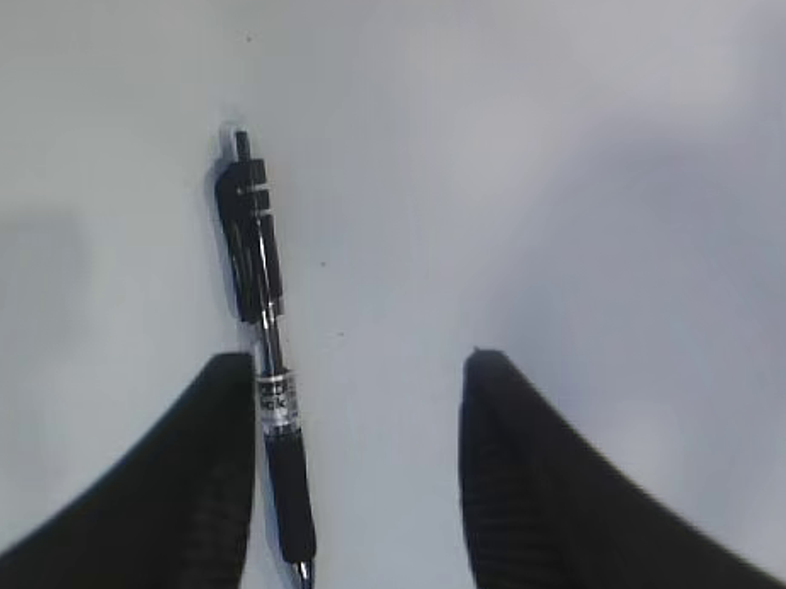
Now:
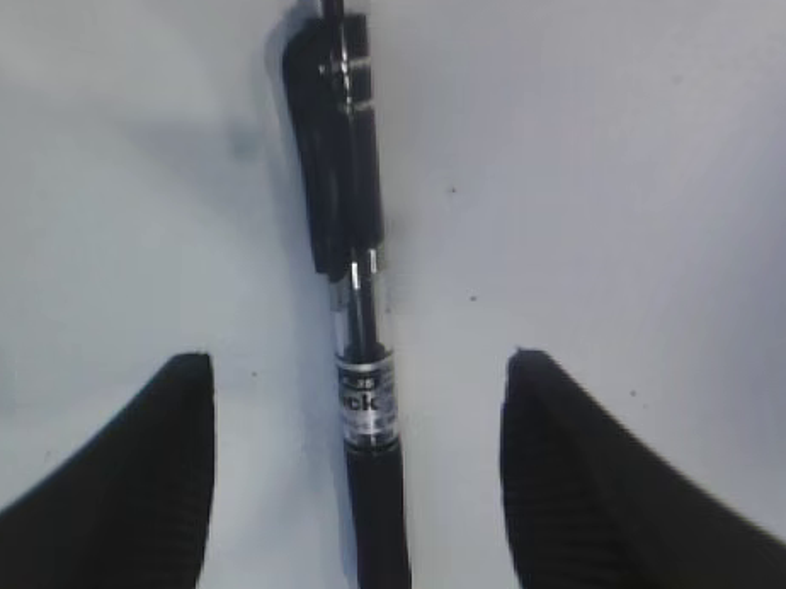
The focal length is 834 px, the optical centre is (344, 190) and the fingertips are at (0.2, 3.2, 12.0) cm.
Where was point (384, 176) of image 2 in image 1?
[280, 256]
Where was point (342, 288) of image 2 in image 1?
[257, 328]
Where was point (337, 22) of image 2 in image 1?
[247, 163]
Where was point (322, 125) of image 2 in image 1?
[240, 222]
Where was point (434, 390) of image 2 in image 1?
[320, 398]
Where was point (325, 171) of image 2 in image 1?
[244, 250]
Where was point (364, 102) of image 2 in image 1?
[266, 210]
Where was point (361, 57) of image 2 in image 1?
[262, 183]
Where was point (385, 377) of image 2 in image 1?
[289, 385]
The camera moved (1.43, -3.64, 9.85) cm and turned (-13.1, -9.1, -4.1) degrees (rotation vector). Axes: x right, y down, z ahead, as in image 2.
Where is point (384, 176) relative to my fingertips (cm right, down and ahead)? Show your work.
Same point in image 1: (280, 256)
Lens distortion: small
Corrected for the turn = (280, 256) rotated by (13.1, 9.1, 4.1) degrees = (416, 64)
Disparity in y = 64 − 176 = -112 px
Pixels from centre = 64 − 190 = -126 px
Depth = (focal length × move down − pixels from centre × move ahead) ÷ disparity = (834 × (-3.64) − (-126) × 9.85) ÷ (-112) = (-3035.76 − (-1241.1)) ÷ (-112) = -1794.66 ÷ (-112) = 16.0 cm
Right of the camera = (x − centre x) × depth ÷ focal length = (384 − 344) × 16.0 ÷ 834 = 0.8 cm
Down from the camera = (y − centre y) × depth ÷ focal length = (176 − 190) × 16.0 ÷ 834 = -0.3 cm
Offset = (right, down, depth) − fingertips = (0.8, -0.3, 16.0) − (0.2, 3.2, 12.0) = (0.6, -3.5, 4.0) cm
Would the fingertips close on that exact spot? no
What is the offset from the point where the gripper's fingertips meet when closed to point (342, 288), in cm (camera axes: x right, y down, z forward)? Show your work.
Same point in image 1: (257, 328)
Lens distortion: small
Corrected for the turn = (257, 328) rotated by (13.1, 9.1, 4.1) degrees = (388, 134)
Disparity in y = 134 − 288 = -154 px
Pixels from centre = 134 − 190 = -56 px
Depth = (focal length × move down − pixels from centre × move ahead) ÷ disparity = (834 × (-3.64) − (-56) × 9.85) ÷ (-154) = (-3035.76 − (-551.6)) ÷ (-154) = -2484.16 ÷ (-154) = 16.1 cm
Right of the camera = (x − centre x) × depth ÷ focal length = (342 − 344) × 16.1 ÷ 834 = 0.0 cm
Down from the camera = (y − centre y) × depth ÷ focal length = (288 − 190) × 16.1 ÷ 834 = 1.9 cm
Offset = (right, down, depth) − fingertips = (0.0, 1.9, 16.1) − (0.2, 3.2, 12.0) = (-0.2, -1.3, 4.1) cm
Would the fingertips close on that exact spot? no
